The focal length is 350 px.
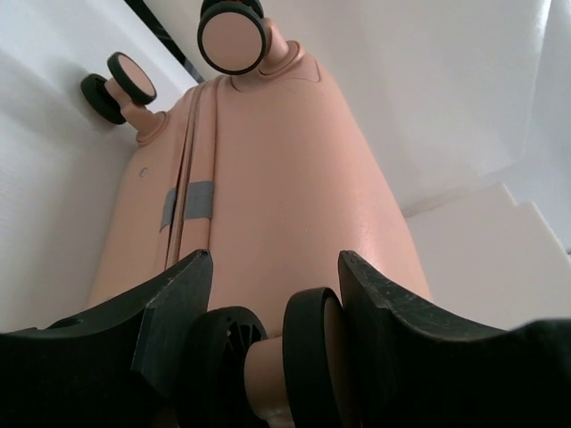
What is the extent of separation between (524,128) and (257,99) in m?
0.723

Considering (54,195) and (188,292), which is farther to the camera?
(54,195)

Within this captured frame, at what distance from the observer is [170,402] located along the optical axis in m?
0.095

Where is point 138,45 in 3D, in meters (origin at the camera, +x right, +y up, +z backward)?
(-0.195, 0.226, -0.451)

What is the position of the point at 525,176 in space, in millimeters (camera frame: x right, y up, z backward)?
(612, 111, -892)

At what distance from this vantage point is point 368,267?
120 millimetres

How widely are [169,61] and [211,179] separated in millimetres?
351

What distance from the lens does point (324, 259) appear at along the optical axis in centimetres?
17.6

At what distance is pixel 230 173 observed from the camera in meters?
0.248

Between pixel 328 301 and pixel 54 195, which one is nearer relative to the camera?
pixel 328 301

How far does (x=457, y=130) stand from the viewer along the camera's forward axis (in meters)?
0.752

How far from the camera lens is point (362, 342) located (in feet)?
0.326

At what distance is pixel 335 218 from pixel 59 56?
315 millimetres

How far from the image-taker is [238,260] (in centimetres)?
19.6

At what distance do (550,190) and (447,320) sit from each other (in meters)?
1.112

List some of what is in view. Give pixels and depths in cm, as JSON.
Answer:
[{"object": "shell", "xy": [277, 197], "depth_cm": 21.2}, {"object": "double caster wheel", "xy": [308, 358], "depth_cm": 10.2}]

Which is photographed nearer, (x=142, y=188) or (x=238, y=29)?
(x=238, y=29)

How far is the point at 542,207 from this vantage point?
1.010 meters
